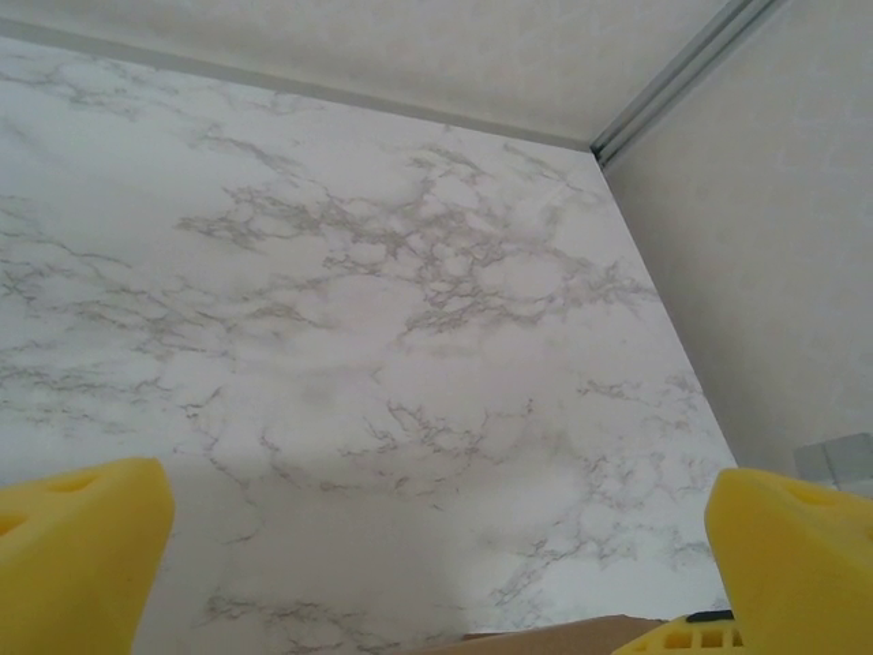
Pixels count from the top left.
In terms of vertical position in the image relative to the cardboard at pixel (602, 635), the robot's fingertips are further up.
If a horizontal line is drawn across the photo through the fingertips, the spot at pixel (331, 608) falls below it.
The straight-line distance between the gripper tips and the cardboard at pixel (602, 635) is 8 inches.
